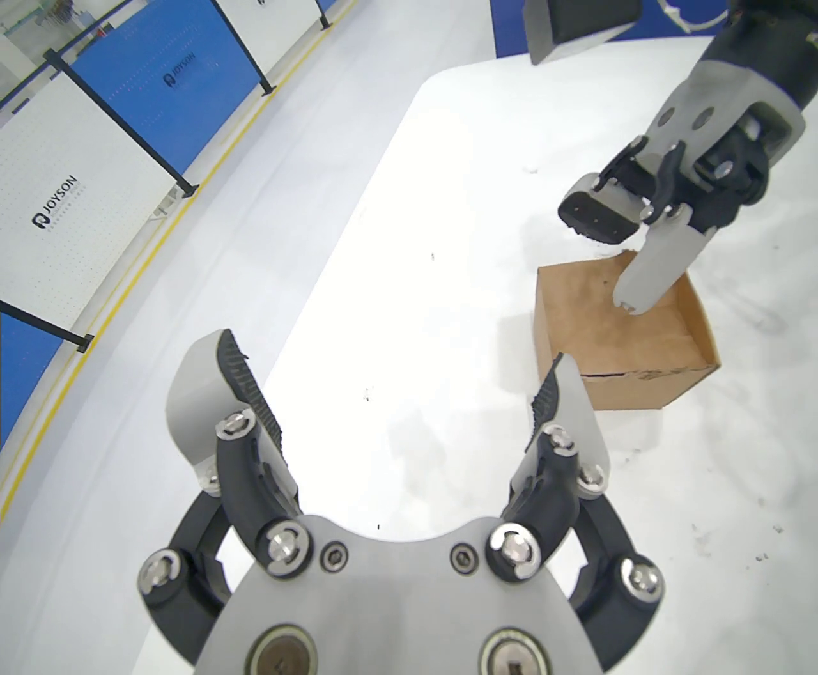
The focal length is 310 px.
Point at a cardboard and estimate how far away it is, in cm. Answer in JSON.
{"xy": [640, 362], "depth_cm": 17.0}
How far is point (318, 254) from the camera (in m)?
1.513
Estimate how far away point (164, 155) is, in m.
2.238
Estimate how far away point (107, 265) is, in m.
2.075
